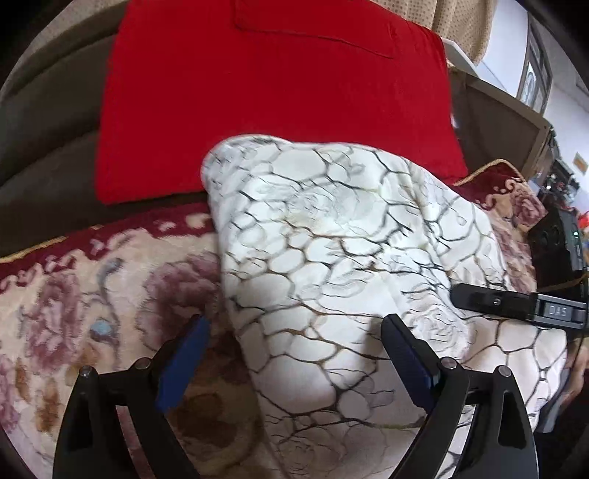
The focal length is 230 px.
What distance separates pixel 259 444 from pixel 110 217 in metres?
0.348

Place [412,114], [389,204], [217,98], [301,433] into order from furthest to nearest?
1. [412,114]
2. [217,98]
3. [389,204]
4. [301,433]

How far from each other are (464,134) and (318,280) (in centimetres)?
74.3

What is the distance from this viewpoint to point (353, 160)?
0.566 ft

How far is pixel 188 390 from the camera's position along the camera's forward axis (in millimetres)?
129

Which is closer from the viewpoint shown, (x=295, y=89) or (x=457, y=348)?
(x=457, y=348)

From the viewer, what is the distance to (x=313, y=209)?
0.569 feet

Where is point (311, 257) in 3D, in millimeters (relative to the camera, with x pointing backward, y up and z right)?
(-158, -3, 12)

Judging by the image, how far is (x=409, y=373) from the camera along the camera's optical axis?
8.2cm

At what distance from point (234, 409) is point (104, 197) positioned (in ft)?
1.088

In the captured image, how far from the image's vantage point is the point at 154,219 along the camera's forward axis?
0.831 feet

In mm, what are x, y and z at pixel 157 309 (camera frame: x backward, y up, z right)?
(-166, -49, -119)

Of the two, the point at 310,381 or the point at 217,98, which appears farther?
the point at 217,98

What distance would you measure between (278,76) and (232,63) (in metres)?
0.081

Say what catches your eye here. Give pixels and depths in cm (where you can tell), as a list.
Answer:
- floral plush blanket (92, 294)
- large white garment (331, 235): 17.0 cm
- red cushion (272, 92): 29.5 cm

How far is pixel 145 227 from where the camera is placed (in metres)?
0.238

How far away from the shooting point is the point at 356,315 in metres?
0.135

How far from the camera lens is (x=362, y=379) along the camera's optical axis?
4.33 inches
